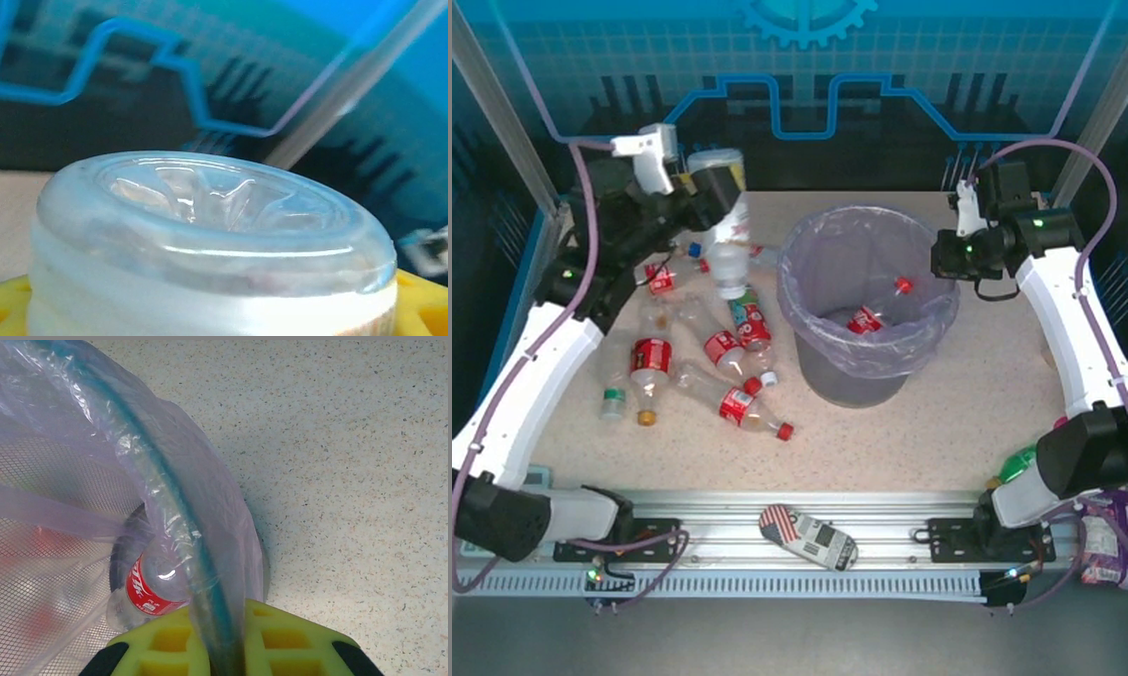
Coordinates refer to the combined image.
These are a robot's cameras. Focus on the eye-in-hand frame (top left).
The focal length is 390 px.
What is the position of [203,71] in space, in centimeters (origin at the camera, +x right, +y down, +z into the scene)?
(-3.4, -15.7, 62.7)

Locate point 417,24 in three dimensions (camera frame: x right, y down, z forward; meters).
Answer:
(0.367, -0.272, 0.745)

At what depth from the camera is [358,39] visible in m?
0.755

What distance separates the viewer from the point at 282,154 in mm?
939

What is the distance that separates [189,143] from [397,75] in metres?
0.432

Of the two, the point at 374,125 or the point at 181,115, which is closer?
the point at 181,115

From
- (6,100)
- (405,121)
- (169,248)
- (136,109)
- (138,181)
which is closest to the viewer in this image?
(169,248)

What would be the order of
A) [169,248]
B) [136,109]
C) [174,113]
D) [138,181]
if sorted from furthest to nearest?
[174,113] → [136,109] → [138,181] → [169,248]

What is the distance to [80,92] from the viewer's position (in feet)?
1.774

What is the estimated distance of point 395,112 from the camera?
0.785 metres

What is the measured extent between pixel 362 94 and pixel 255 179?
795 millimetres

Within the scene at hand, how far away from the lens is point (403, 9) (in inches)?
29.30

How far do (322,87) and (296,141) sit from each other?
14.7cm

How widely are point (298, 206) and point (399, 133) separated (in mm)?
763

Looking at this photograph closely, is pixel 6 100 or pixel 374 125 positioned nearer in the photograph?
pixel 6 100

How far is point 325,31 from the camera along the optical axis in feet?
2.266

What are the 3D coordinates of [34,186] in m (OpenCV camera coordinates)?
(-0.294, 0.028, 0.595)

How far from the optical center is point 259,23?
603 mm

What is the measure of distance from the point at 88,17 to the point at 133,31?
0.065m

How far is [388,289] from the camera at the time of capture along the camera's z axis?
0.068 meters

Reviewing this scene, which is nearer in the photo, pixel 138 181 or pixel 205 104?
pixel 138 181

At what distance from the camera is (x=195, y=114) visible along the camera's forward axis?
70.2 centimetres

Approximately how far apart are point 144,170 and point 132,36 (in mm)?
465
